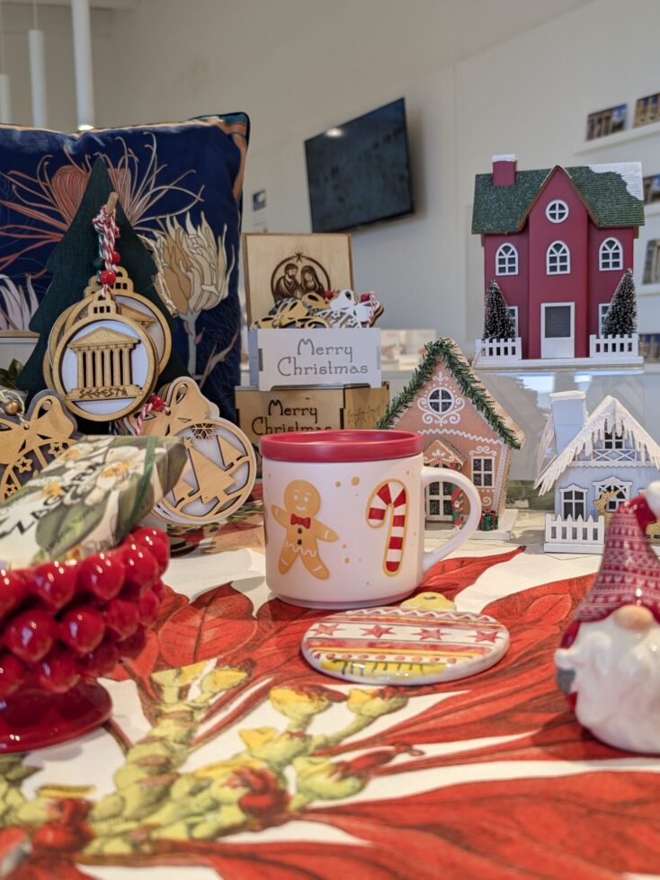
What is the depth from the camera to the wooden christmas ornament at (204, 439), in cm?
61.2
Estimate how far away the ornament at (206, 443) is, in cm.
61.2
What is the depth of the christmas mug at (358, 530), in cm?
46.3
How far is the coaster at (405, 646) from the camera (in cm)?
37.4
